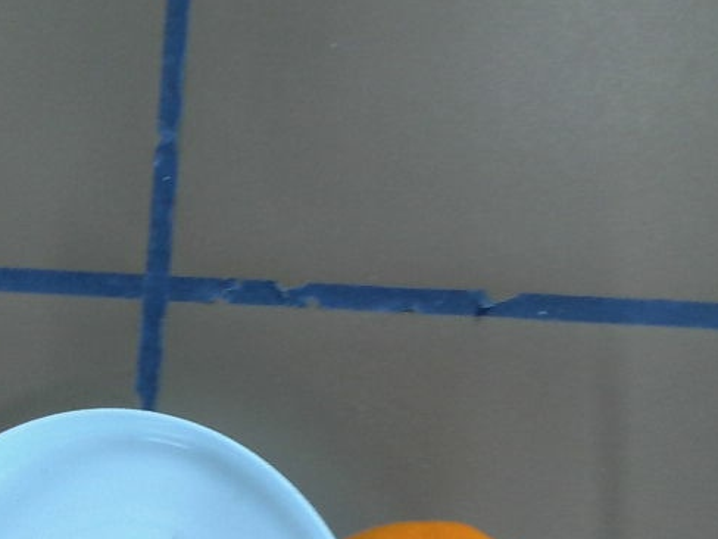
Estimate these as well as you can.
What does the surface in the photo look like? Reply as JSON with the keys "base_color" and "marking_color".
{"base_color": "grayish brown", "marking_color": "blue"}
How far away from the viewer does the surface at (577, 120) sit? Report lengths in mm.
about 265 mm
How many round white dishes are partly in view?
Just one
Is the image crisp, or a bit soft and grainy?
A bit soft and grainy
